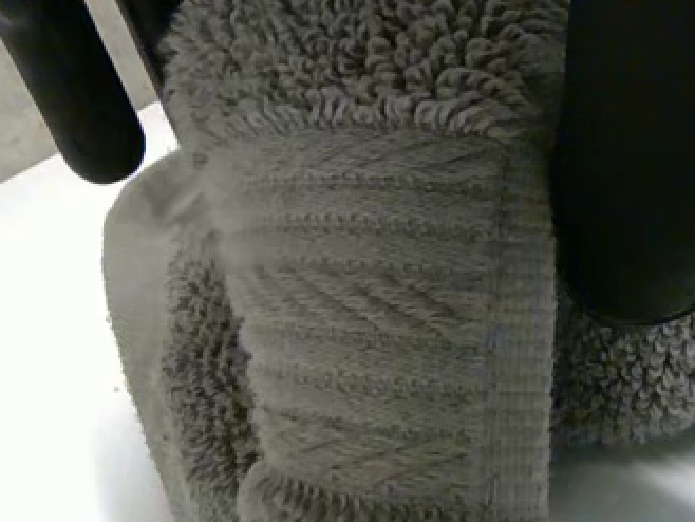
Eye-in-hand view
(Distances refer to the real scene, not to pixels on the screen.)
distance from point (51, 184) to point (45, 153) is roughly 0.070 meters
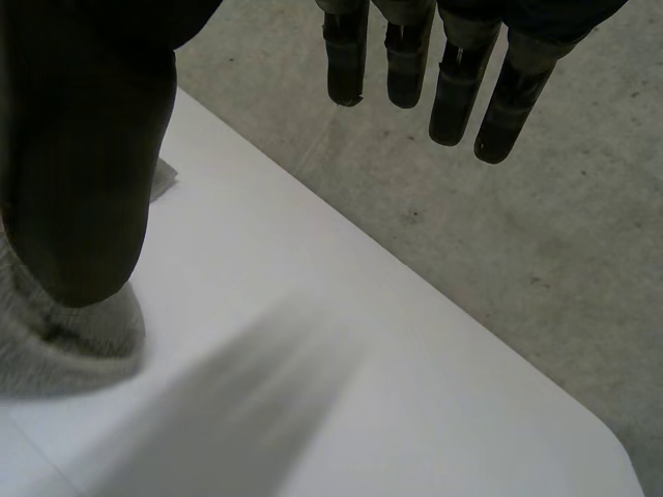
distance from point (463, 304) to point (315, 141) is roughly 0.362 meters
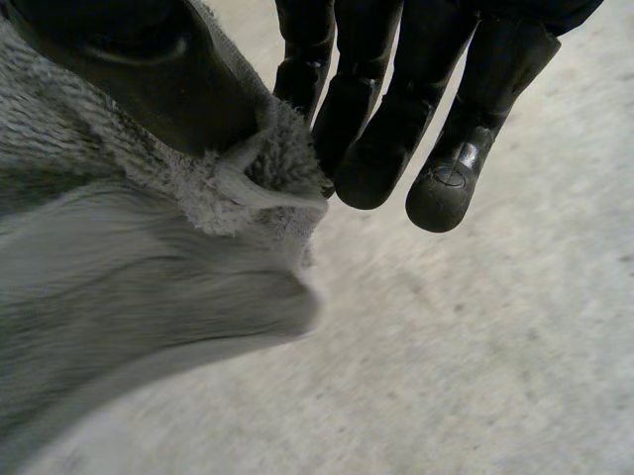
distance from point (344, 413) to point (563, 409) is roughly 0.292 meters
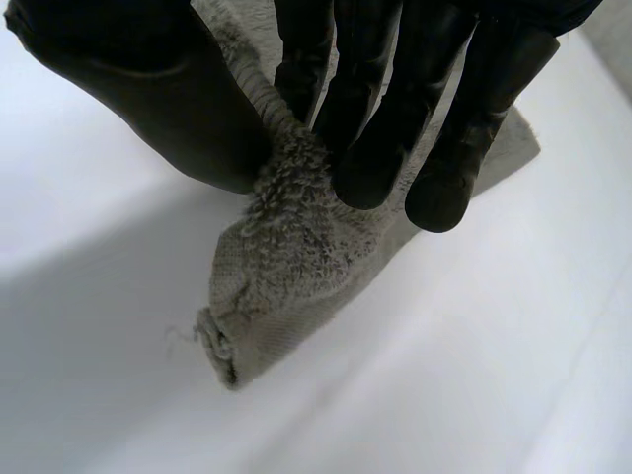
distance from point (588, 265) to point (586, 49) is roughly 0.377 meters
